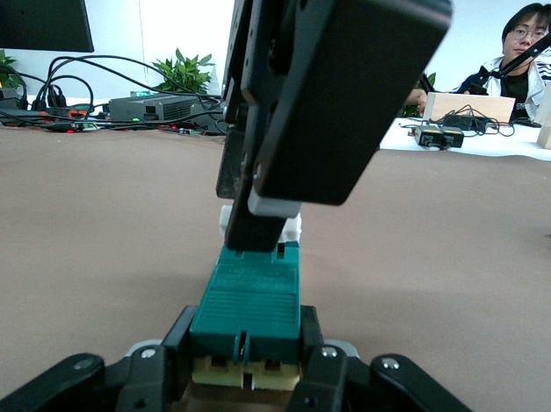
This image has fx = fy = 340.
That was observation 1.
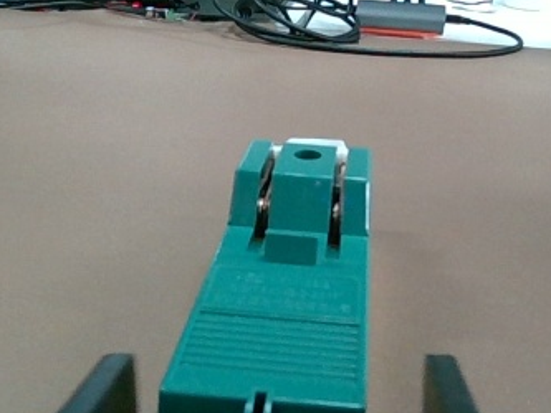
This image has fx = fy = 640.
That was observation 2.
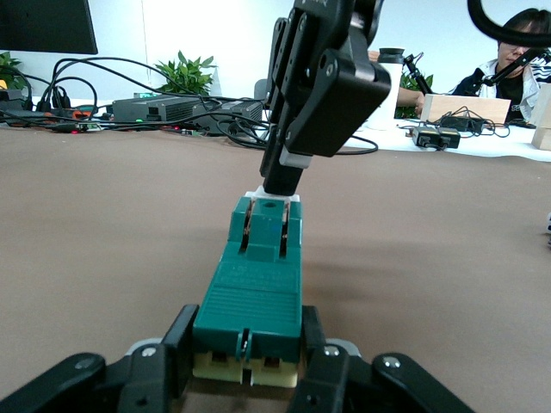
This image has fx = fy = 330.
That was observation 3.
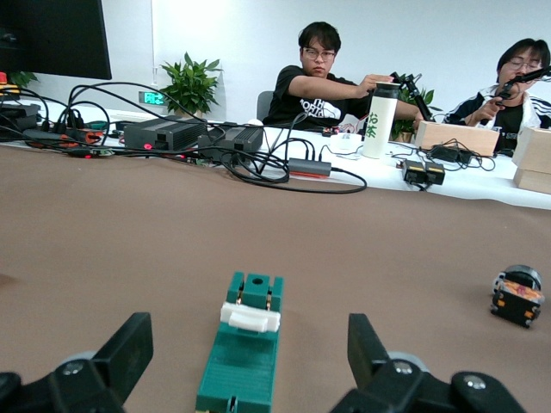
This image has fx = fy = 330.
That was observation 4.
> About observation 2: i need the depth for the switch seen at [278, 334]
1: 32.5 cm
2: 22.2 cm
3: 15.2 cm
3
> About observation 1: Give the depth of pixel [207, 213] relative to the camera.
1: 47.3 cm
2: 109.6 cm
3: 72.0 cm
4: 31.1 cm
4
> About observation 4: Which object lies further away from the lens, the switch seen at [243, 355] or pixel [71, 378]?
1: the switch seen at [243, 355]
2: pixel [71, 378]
1
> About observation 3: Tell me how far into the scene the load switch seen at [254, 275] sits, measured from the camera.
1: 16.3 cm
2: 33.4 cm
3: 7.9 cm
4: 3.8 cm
1
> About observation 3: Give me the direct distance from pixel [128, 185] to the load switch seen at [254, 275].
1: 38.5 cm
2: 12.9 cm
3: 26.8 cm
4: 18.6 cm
3
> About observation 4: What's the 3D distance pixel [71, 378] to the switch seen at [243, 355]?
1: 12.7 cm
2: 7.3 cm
1
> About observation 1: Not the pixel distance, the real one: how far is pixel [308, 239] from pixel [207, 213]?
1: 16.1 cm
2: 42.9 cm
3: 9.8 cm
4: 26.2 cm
3
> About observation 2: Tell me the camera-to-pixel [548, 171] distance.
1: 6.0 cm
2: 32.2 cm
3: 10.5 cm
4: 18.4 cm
2
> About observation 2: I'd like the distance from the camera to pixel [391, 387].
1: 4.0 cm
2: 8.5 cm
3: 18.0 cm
3
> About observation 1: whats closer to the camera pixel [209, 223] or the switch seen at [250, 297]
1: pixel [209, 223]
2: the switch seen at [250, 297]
2
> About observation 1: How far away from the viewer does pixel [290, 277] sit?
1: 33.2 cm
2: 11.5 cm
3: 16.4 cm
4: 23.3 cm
3
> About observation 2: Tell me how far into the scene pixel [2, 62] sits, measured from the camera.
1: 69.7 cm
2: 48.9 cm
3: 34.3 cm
2
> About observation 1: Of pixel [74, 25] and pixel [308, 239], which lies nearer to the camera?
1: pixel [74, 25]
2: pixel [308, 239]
2
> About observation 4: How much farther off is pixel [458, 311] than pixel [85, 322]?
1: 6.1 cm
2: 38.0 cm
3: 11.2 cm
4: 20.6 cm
1
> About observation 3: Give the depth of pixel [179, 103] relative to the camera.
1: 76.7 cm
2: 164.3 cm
1
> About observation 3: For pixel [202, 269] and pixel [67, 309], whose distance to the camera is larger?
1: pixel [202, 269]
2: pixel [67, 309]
1
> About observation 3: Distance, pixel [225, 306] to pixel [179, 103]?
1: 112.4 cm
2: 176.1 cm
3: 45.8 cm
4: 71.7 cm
4
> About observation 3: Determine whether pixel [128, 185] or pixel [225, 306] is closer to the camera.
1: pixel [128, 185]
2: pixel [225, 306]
2
